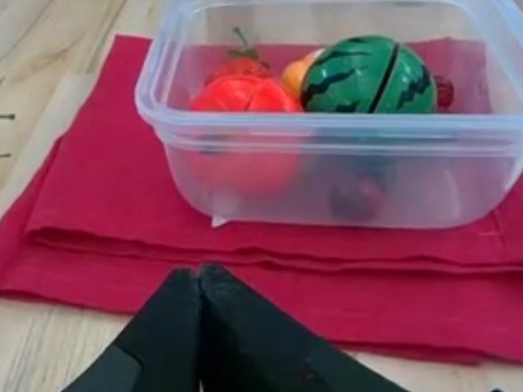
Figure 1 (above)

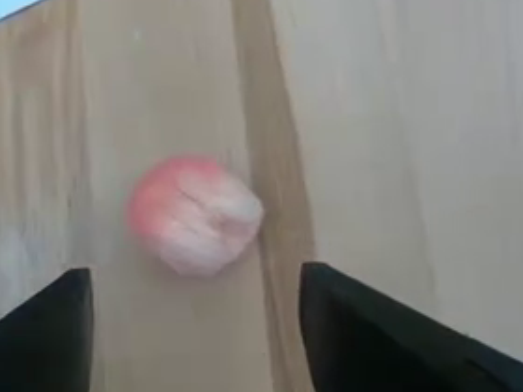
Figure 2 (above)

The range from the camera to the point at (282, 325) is 16.4 cm.
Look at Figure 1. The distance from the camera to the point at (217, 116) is 23.8 cm.
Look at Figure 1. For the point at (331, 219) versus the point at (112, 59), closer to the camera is the point at (331, 219).
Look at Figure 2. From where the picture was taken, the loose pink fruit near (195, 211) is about 14.3 cm away.
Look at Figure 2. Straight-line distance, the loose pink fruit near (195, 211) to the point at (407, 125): 6.7 cm.
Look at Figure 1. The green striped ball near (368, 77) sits 28.3 cm from the camera.
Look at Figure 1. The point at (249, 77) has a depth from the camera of 29.0 cm.
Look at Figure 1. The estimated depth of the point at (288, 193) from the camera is 27.0 cm.
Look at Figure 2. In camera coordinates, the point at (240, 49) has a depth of 17.3 cm.
